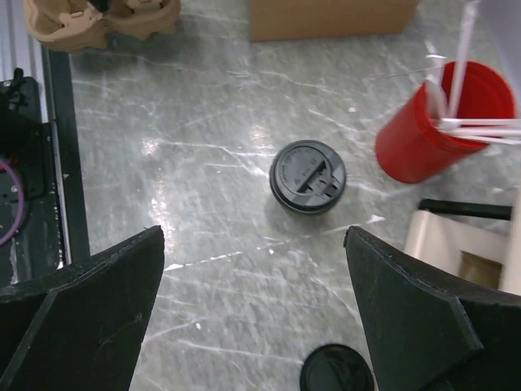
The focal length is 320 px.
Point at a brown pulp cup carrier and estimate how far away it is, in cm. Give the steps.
Location: (69, 26)
Endpoints: (27, 26), (174, 26)
Apparent span = 174 - 27 = 147 px
Physical span ≈ 20.4 cm
Distance = focal length * physical span / apparent span = 320 * 20.4 / 147 = 44.4 cm
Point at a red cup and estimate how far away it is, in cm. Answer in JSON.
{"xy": [413, 151], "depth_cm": 40.1}
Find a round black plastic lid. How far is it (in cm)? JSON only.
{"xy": [334, 368], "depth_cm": 41.0}
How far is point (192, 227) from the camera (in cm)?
46.9
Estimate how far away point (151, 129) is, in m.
0.502
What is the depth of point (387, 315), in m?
0.099
